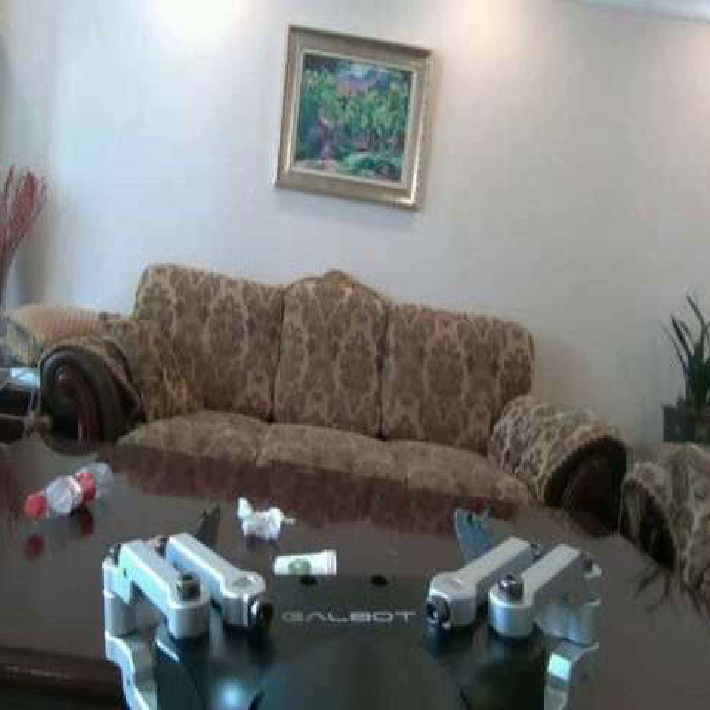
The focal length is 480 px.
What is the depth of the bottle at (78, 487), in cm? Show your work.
Real span: about 18.9 cm
Opposite edges: (25, 515), (111, 470)
Apparent span = sqrt((111 - 25)^2 + (515 - 470)^2) = 97 px
Depth = focal length * real span / apparent span = 480 * 18.9 / 97 = 93.5 cm
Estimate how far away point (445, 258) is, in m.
2.834
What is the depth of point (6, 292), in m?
2.822
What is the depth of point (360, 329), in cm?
254.6
